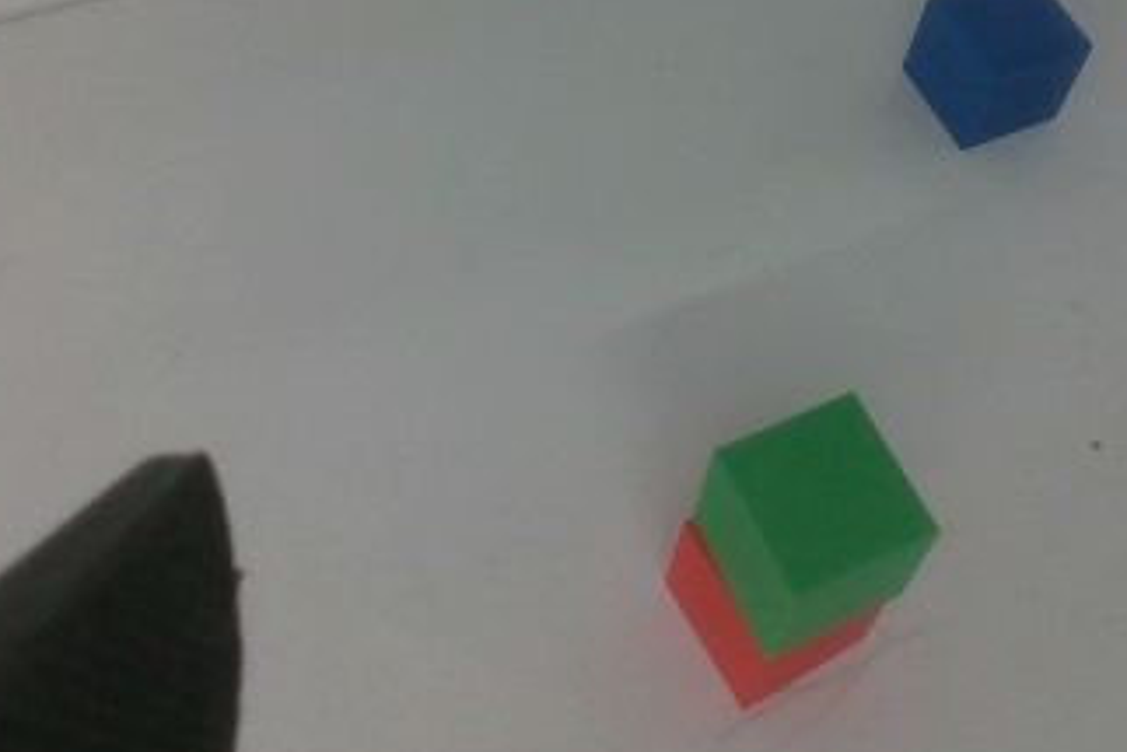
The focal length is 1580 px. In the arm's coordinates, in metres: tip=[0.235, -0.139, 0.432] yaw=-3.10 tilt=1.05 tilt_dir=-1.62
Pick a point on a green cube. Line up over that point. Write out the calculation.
Green cube: at (817, 498)
Spot straight below the gripper: below the picture
Offset right in the picture ≈ 0.080 m
Offset up in the picture ≈ 0.159 m
Picture right, in the arm's axes = (cos(yaw), sin(yaw)) = (cos(-3.10), sin(-3.10)) = (-0.999, -0.042)
Picture up, in the arm's axes = (-sin(yaw), cos(yaw)) = (0.042, -0.999)
Move = offset right · picture right + offset up · picture up = 0.080 · (-0.999, -0.042) + 0.159 · (0.042, -0.999) = (-0.073, -0.162) m
Goal = tip + move = (0.235, -0.139) + (-0.073, -0.162) = (0.162, -0.301) m
Distance to move = √((-0.073)² + (-0.162)²) = 0.178 m
Lined up before the move (within 0.02 m)? 0.178 ≥ 0.02, so no
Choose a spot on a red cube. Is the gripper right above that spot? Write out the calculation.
Red cube: at (733, 620)
Spot straight below the gripper: below the picture
Offset right in the picture ≈ 0.065 m
Offset up in the picture ≈ 0.148 m
Picture right, in the arm's axes = (cos(yaw), sin(yaw)) = (cos(-3.10), sin(-3.10)) = (-0.999, -0.042)
Picture up, in the arm's axes = (-sin(yaw), cos(yaw)) = (0.042, -0.999)
Move = offset right · picture right + offset up · picture up = 0.065 · (-0.999, -0.042) + 0.148 · (0.042, -0.999) = (-0.059, -0.151) m
Goal = tip + move = (0.235, -0.139) + (-0.059, -0.151) = (0.176, -0.290) m
Distance to move = √((-0.059)² + (-0.151)²) = 0.162 m
Lined up (within 0.02 m)? 0.162 ≥ 0.02, so no
